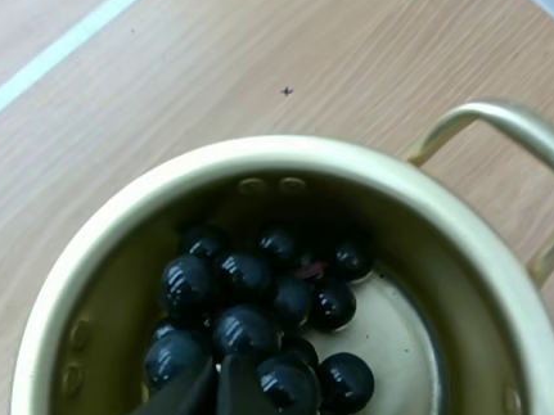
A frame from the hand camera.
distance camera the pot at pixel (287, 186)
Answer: In this image, the depth of the pot at pixel (287, 186) is roughly 17.3 cm.
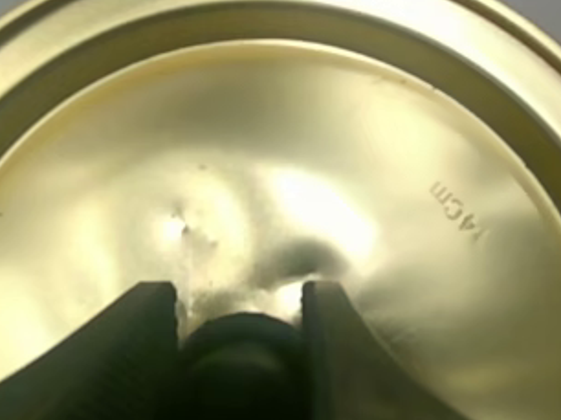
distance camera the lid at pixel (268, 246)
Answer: In this image, the depth of the lid at pixel (268, 246) is roughly 14.1 cm.
